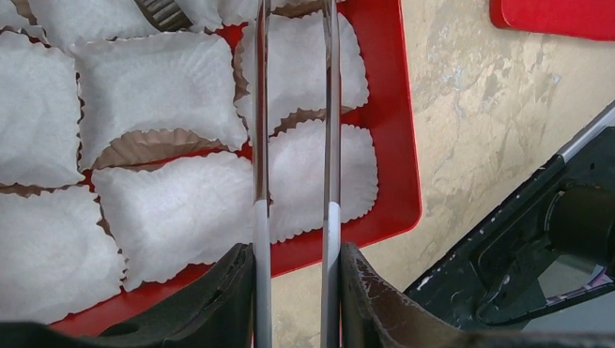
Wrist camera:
### The spot at <573, 137> is how far from the camera? Round it.
About 37cm from the camera.

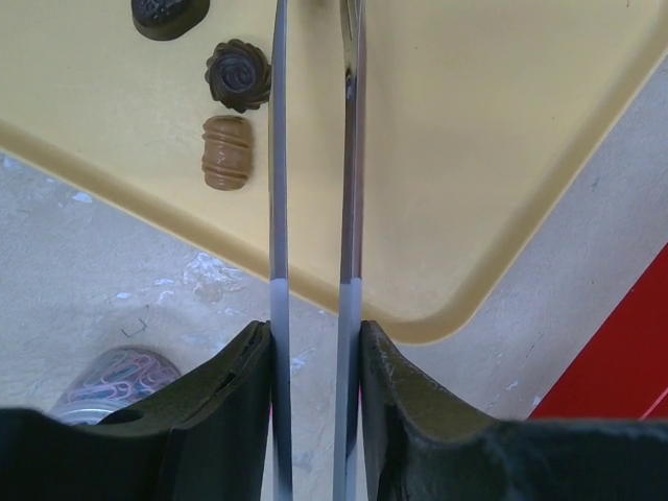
### The spot at <596, 103> is how far from the camera? Round it.
About 21cm from the camera.

